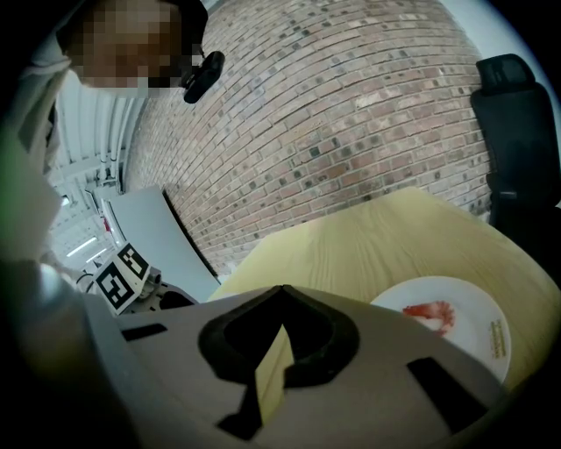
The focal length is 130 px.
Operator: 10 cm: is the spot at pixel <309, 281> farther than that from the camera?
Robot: yes
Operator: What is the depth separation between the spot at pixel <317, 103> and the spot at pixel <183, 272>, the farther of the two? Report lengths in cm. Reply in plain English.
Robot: The depth offset of the spot at pixel <183, 272> relative to the spot at pixel <317, 103> is 56.2 cm.
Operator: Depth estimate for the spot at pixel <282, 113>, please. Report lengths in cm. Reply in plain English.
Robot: Measured from the camera, the spot at pixel <282, 113> is 53.0 cm away.
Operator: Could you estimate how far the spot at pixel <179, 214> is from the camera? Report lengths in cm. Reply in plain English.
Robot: The camera is separated from the spot at pixel <179, 214> by 115.4 cm.
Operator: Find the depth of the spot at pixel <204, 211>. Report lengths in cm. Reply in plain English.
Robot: The range from the camera to the spot at pixel <204, 211> is 98.8 cm.
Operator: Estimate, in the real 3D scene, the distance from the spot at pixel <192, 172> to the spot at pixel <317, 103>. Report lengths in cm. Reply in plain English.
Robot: The distance from the spot at pixel <192, 172> to the spot at pixel <317, 103> is 94.7 cm.
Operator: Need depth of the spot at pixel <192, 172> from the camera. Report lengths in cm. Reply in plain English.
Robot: The spot at pixel <192, 172> appears at a camera distance of 86.7 cm.
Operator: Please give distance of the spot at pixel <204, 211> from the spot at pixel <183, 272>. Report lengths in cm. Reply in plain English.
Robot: A string stretched from the spot at pixel <204, 211> to the spot at pixel <183, 272> would measure 63.1 cm.
